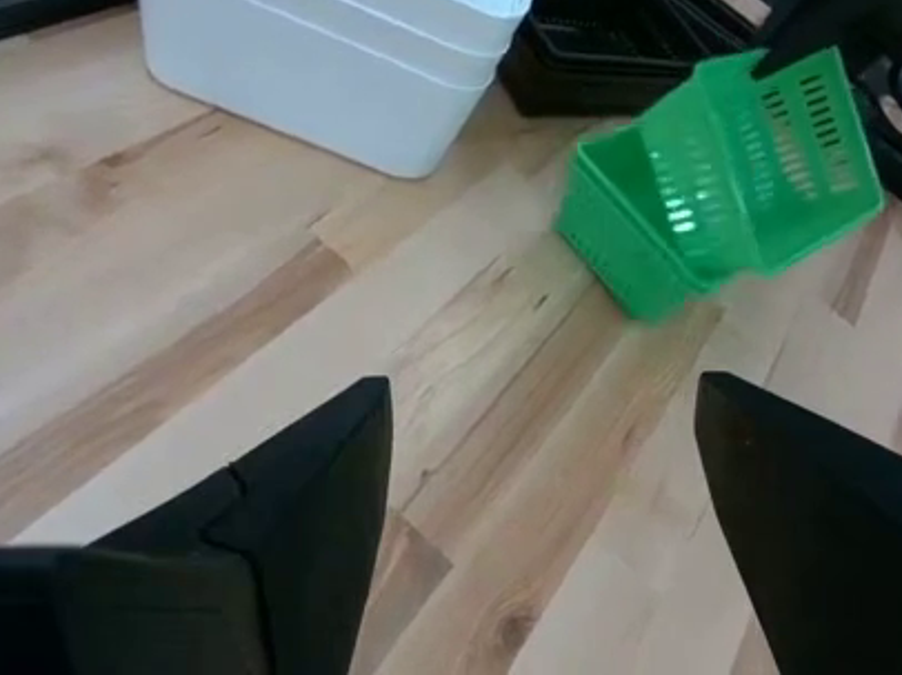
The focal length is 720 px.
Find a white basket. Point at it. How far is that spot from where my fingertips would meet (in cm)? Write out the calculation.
Where the fingertips would meet: at (545, 409), depth ≈ 11.0 cm
White basket: at (236, 54), depth ≈ 37.7 cm
Ahead = object depth - fingertip depth = 37.7 - 11.0 = 26.7 cm
Right of the fingertips ≈ -13.7 cm
Down from the fingertips ≈ -14.0 cm
Distance = √(ahead² + right² + down²) = √(26.7² + (-13.7)² + (-14.0)²) = 33.1 cm
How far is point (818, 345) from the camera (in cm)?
49.6
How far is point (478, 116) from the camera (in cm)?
50.1
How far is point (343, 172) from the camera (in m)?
0.42
